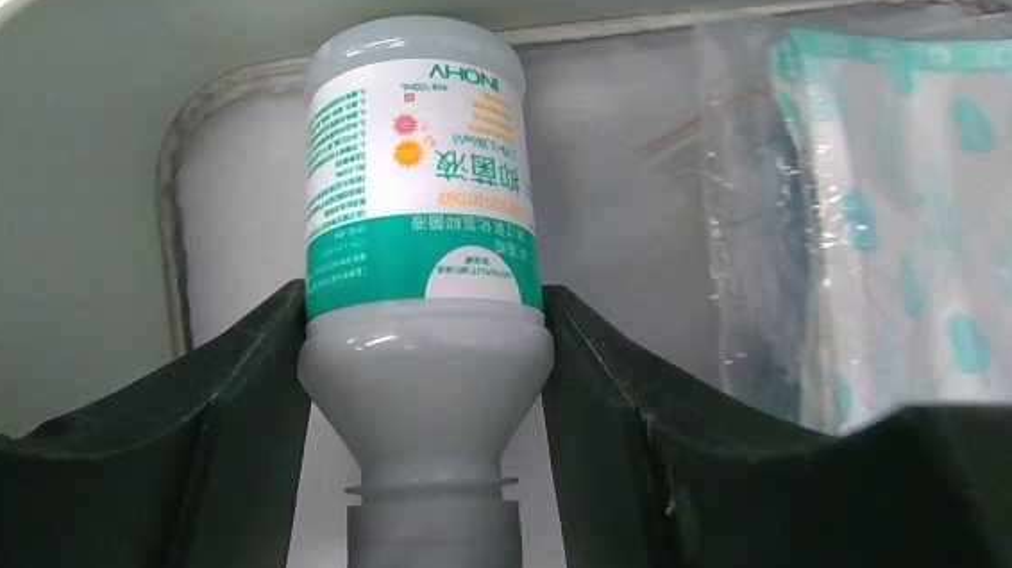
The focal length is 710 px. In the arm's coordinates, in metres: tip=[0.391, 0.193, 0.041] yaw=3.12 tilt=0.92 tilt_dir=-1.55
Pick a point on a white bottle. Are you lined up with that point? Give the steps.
White bottle: at (430, 350)
Where the gripper would land, going straight down: (427, 299)
Offset right in the image ≈ 0.003 m
Offset up in the image ≈ -0.005 m
Image right, in the arm's axes = (cos(yaw), sin(yaw)) = (cos(3.12), sin(3.12)) = (-1.000, 0.022)
Image up, in the arm's axes = (-sin(yaw), cos(yaw)) = (-0.022, -1.000)
Move = offset right · image right + offset up · image up = 0.003 · (-1.000, 0.022) + (-0.005) · (-0.022, -1.000) = (-0.003, 0.005) m
New position = tip + move = (0.391, 0.193) + (-0.003, 0.005) = (0.388, 0.198) m
Distance to move = √((-0.003)² + 0.005²) = 0.006 m
Lined up (within 0.02 m)? 0.006 < 0.02, so yes
